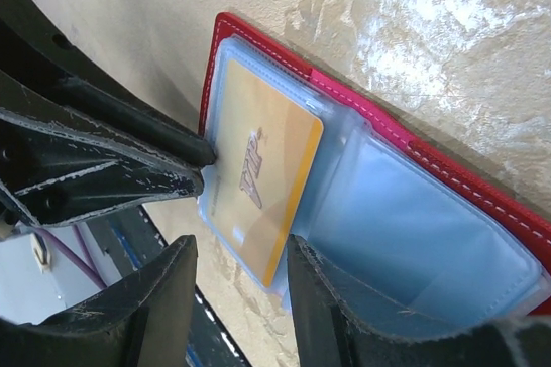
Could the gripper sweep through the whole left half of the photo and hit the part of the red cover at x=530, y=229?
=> No
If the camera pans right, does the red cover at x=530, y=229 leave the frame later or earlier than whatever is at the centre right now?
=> Later
